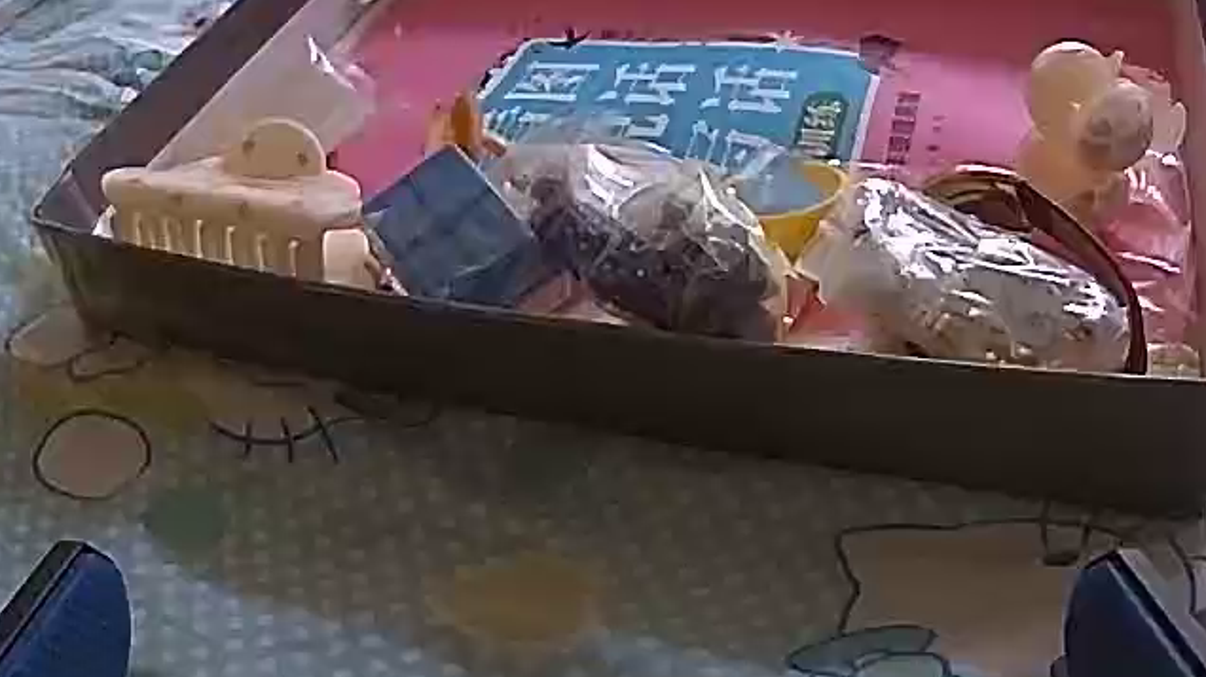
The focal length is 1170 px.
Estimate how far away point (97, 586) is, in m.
0.107
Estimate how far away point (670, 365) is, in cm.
23.3
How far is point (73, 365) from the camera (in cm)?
30.0
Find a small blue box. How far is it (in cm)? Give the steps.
Pixel: (442, 228)
Endpoints: (402, 290), (509, 208)
Size in the image = √((509 − 402)² + (290 − 208)²) = 135 px
Physical size ≈ 3.1 cm
Depth = focal length × physical size ÷ size in the image = 1170 × 3.1 ÷ 135 = 26.9 cm
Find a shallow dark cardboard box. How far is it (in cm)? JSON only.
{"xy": [1043, 433], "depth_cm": 21.4}
